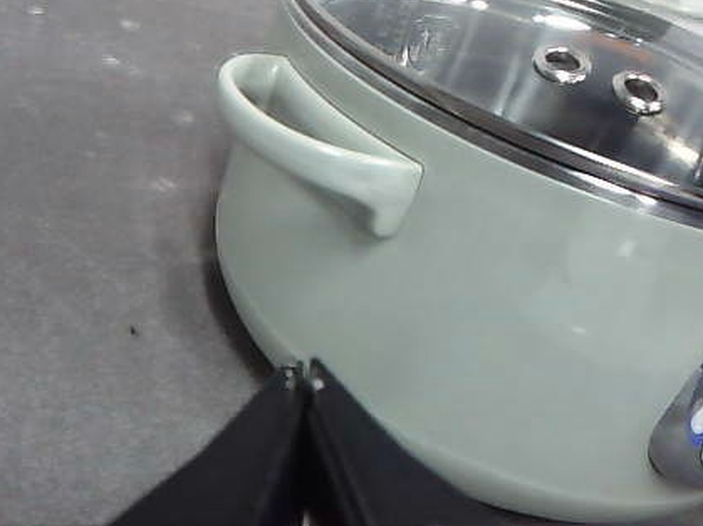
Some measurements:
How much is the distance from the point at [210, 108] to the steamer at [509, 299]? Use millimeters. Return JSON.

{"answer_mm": 306}

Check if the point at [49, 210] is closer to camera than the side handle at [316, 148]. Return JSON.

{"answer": false}

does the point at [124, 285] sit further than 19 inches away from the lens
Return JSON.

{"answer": false}

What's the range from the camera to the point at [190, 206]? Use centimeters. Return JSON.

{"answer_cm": 38}

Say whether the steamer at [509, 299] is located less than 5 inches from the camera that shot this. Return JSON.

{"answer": false}

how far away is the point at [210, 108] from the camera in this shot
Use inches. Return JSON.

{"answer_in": 19}

